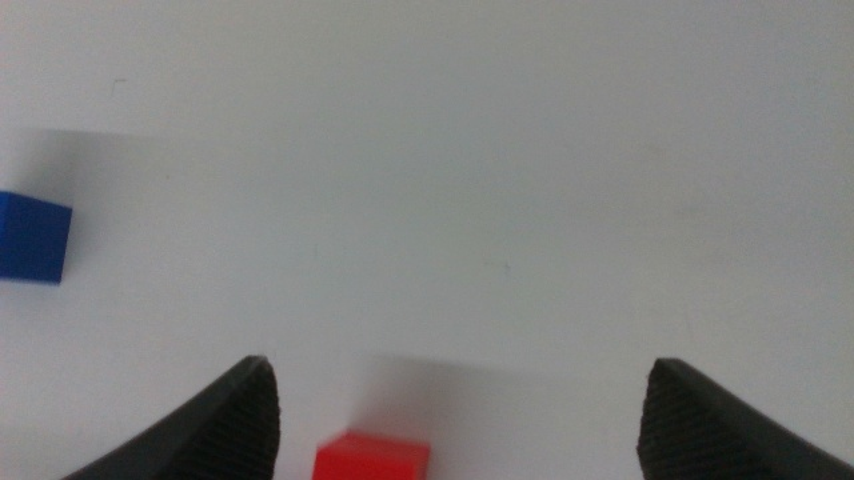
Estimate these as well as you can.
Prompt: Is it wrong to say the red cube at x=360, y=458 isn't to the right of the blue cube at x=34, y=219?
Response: yes

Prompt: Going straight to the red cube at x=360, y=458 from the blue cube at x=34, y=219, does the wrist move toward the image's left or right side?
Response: right

